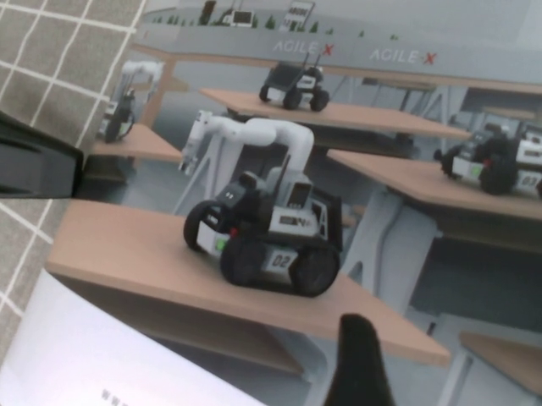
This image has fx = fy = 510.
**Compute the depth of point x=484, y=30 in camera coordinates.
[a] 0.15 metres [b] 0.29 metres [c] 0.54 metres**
[a]

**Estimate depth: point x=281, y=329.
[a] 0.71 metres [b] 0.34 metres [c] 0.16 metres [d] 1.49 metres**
[c]

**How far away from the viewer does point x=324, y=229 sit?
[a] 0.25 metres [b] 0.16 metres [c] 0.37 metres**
[b]

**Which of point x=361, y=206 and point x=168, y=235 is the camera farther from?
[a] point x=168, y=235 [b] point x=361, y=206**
[a]

